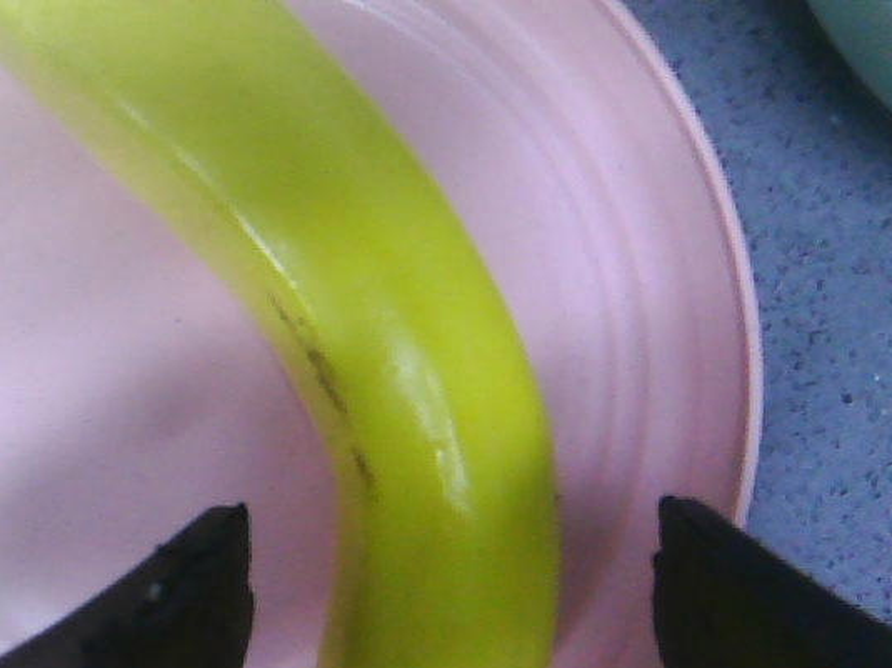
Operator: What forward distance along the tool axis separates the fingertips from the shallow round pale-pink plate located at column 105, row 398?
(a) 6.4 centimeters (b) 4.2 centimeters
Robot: b
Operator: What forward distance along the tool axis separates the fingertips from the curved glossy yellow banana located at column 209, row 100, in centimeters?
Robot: 1.8 centimeters
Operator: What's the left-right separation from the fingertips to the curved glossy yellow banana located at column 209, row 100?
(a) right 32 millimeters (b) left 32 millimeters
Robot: b
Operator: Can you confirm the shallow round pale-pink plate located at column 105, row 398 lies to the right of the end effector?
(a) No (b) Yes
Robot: a
